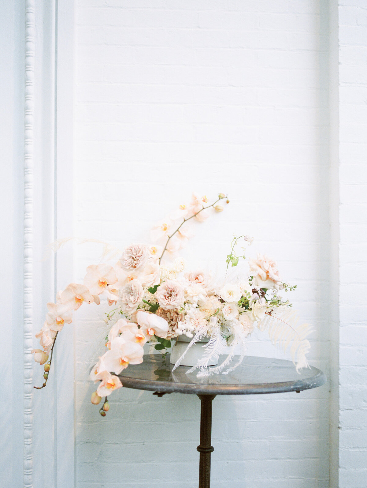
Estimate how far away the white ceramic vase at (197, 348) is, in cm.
113.8
